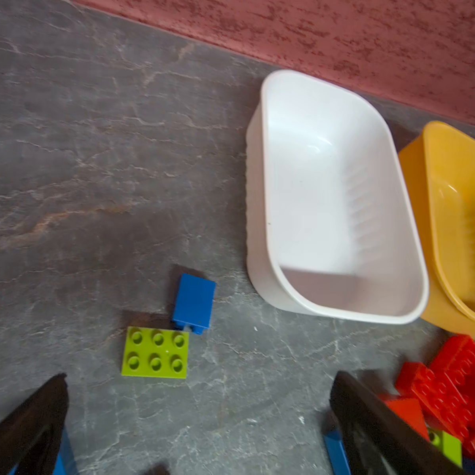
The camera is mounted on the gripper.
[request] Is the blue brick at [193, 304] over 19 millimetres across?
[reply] yes
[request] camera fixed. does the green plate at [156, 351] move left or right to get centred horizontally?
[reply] right
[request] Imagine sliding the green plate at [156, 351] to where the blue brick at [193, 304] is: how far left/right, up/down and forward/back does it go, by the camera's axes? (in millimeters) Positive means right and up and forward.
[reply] (+28, +28, +24)
